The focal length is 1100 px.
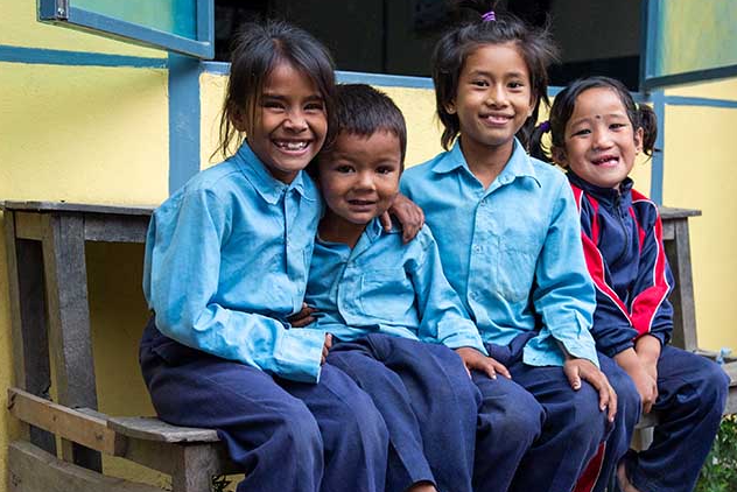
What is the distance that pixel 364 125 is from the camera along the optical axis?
262cm

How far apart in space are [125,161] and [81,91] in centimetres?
23

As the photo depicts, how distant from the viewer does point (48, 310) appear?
9.78 feet

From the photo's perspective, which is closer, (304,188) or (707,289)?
(304,188)

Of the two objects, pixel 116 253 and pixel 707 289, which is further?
pixel 707 289

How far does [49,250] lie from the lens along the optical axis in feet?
9.27

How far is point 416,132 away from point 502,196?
0.92 m

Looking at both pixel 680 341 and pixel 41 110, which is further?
pixel 680 341

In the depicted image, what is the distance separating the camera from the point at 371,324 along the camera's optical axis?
271 centimetres

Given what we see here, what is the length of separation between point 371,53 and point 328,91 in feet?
19.4

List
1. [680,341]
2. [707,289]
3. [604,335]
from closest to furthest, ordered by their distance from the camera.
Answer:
[604,335] < [680,341] < [707,289]

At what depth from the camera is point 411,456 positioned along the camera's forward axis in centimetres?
241

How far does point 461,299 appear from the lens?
291 cm

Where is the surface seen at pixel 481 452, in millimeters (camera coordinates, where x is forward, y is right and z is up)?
(2594, 267, -491)

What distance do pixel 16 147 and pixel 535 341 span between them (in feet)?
4.95

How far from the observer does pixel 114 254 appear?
3322 mm

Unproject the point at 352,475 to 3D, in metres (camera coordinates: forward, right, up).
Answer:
(2.29, -0.03, -0.48)

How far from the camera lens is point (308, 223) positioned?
2.63 metres

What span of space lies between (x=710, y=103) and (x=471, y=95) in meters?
1.92

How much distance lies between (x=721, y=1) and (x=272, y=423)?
8.75 ft

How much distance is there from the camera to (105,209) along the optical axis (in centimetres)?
285

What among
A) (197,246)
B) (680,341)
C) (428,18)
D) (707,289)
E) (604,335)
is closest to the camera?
(197,246)

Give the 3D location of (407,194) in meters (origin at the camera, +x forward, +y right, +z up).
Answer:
(2.99, 0.11, 0.14)
